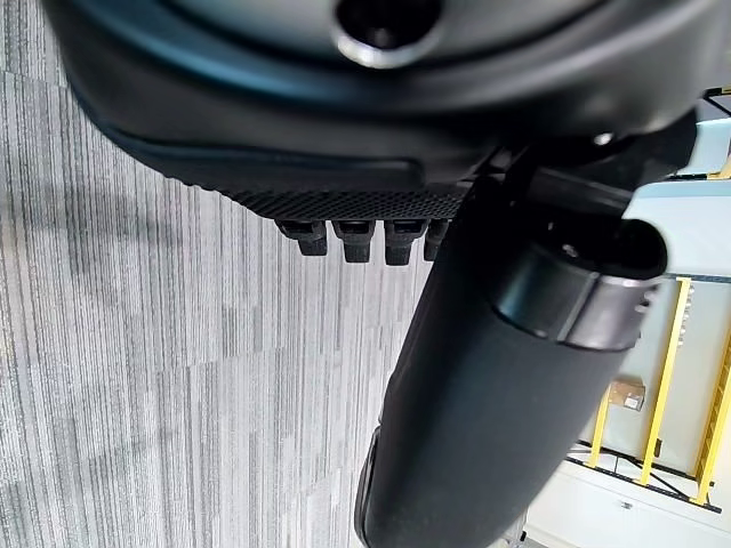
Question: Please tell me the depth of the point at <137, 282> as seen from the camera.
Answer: It's roughly 589 millimetres from the lens.

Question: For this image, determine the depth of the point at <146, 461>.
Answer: It's 647 millimetres away.

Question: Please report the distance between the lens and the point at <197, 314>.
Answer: I'd say 682 millimetres.

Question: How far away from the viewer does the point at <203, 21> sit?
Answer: 39 millimetres, roughly.

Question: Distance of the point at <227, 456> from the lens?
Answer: Maybe 800 millimetres.

